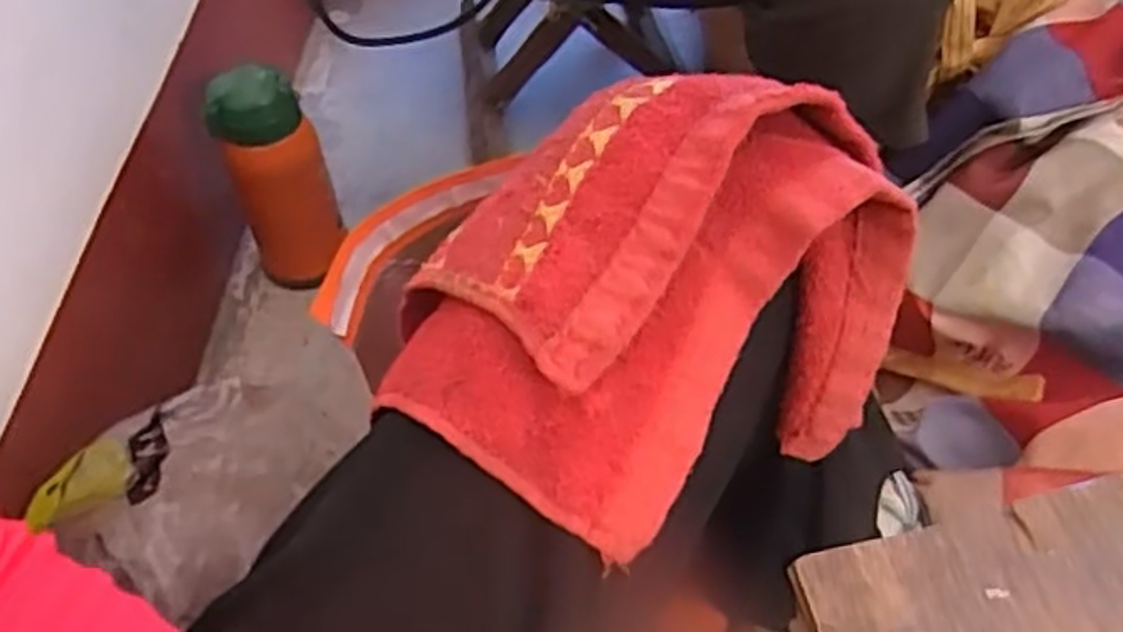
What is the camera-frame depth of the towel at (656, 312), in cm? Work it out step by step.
Edge pixels: (840, 97), (479, 469)
True size parallel to the image plane ≈ 19.4 cm
Apparent size = sqrt((840 - 479)^2 + (469 - 97)^2) = 518 px
Focal length ≈ 1030 px
Distance from the camera = focal length * true size / apparent size = 1030 * 19.4 / 518 = 38.6 cm
